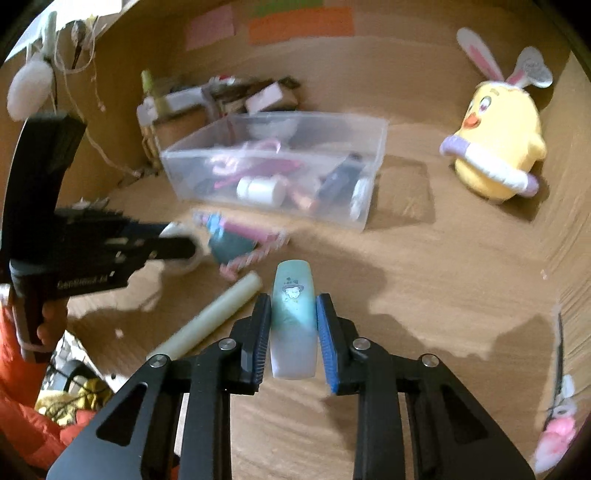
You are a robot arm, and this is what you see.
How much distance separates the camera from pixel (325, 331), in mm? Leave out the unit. 86
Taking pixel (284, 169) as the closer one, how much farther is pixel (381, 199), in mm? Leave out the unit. 52
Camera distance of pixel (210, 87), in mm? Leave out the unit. 308
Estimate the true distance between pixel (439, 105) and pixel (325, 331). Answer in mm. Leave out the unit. 415
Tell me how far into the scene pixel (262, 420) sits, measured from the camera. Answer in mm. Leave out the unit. 107
